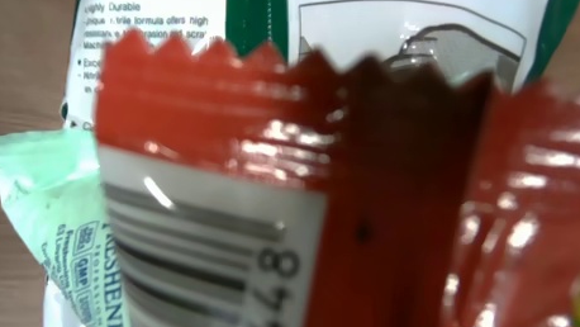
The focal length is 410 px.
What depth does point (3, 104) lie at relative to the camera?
0.583ft

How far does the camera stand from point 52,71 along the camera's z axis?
18.0cm

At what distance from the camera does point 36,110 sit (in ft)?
0.587

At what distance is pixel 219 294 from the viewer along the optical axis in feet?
0.152
